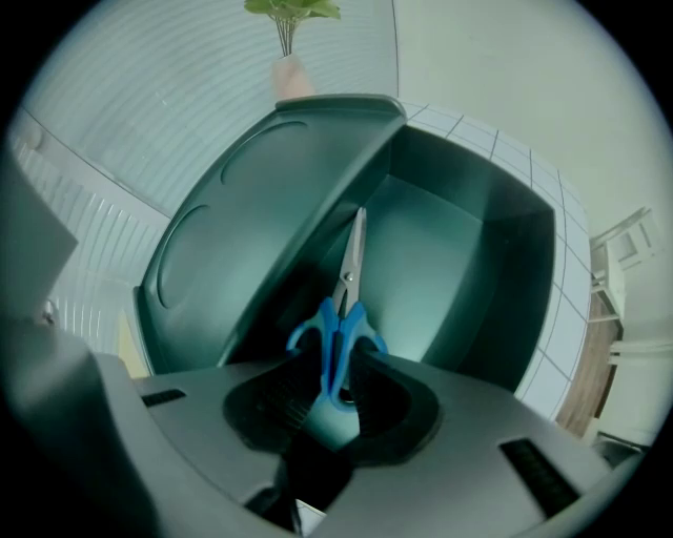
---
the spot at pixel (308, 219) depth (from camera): 7.5 cm.
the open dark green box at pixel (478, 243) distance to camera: 11.2 cm.
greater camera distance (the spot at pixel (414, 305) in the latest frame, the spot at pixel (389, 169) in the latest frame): The spot at pixel (389, 169) in the latest frame.
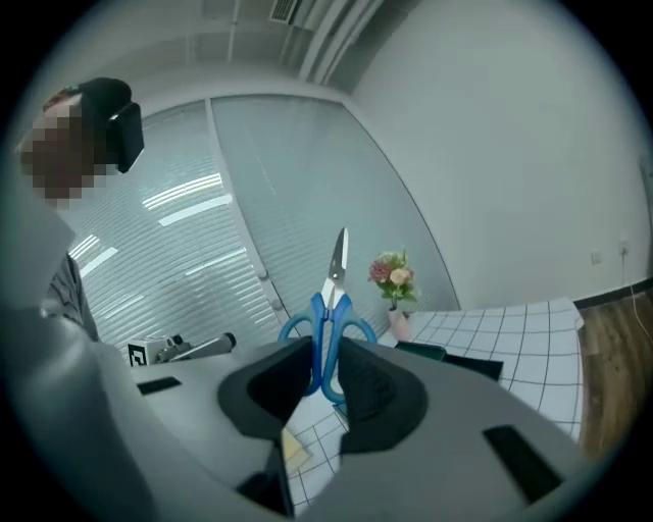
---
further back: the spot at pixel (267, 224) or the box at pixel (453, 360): The spot at pixel (267, 224).
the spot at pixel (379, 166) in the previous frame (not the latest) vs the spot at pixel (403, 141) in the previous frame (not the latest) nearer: The spot at pixel (403, 141) in the previous frame (not the latest).
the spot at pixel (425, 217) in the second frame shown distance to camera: 102.7 cm.
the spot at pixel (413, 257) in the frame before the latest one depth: 12.0 cm.
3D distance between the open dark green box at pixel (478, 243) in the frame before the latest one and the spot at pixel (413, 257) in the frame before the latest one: 6.5 cm.
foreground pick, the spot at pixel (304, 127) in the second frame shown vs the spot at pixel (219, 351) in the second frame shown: The spot at pixel (219, 351) in the second frame shown.
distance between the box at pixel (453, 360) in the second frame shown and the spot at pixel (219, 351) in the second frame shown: 45.2 cm.
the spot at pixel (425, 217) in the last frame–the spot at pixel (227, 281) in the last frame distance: 127.5 cm.
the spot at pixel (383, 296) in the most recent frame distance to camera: 44.4 cm.
